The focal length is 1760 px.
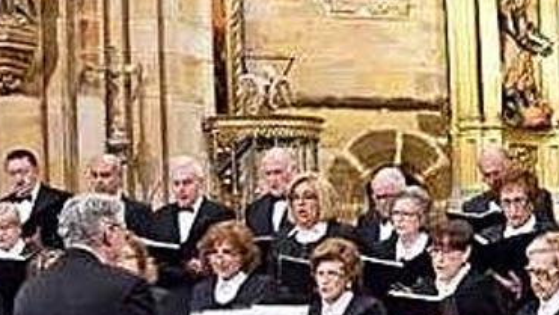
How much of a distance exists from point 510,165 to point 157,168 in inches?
215

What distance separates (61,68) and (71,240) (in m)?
6.86

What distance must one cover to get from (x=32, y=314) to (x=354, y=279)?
1466 millimetres

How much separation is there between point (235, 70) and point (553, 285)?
1119 cm

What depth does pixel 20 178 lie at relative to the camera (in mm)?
8506

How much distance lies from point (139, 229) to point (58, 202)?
407 mm

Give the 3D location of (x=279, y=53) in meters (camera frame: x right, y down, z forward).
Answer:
(0.00, -1.02, 17.45)

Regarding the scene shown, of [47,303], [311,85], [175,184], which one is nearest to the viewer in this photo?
[47,303]

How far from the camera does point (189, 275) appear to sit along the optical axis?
8061mm

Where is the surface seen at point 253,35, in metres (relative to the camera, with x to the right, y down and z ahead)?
(-0.25, -1.20, 17.43)

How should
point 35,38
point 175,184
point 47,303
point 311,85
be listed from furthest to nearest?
point 311,85 → point 35,38 → point 175,184 → point 47,303

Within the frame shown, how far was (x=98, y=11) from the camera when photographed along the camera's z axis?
12.7 m

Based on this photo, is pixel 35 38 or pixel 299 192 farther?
pixel 35 38

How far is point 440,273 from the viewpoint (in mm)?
6679

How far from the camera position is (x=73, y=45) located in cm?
1267

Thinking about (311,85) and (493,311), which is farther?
(311,85)

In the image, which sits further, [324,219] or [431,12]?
[431,12]

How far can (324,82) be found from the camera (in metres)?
17.5

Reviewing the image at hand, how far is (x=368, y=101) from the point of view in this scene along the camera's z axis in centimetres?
1757

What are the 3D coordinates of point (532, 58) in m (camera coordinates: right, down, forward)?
(2.66, -1.05, 18.43)

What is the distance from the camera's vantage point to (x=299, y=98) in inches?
683

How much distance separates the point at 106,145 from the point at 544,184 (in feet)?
22.2

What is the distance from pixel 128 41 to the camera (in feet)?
42.0
